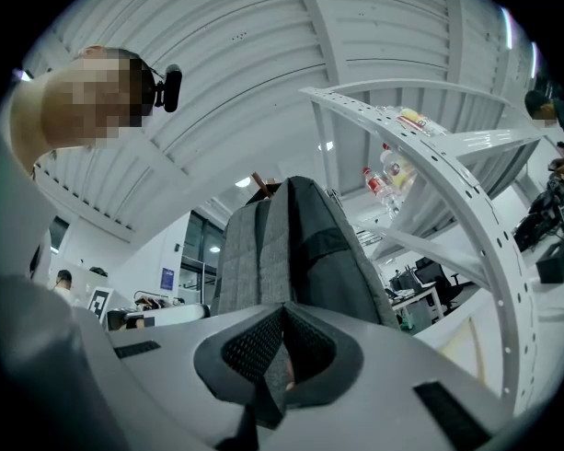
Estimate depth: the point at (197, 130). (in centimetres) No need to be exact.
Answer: 108
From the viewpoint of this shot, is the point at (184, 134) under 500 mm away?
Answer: no
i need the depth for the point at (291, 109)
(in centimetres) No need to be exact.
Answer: 111
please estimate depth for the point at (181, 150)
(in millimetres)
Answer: 1179
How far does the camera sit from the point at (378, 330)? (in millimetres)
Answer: 51
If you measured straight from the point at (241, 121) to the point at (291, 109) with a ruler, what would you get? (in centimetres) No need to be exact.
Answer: 48
